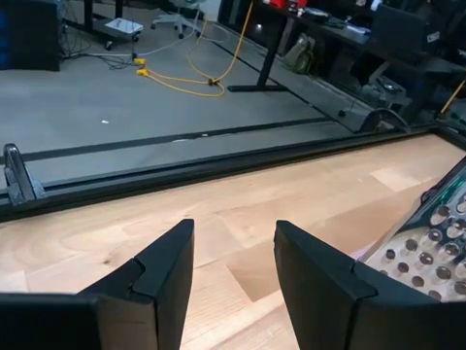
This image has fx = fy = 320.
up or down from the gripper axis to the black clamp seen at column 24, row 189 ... down
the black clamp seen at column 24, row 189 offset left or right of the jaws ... 16 cm left
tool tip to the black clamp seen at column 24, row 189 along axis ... 14 cm
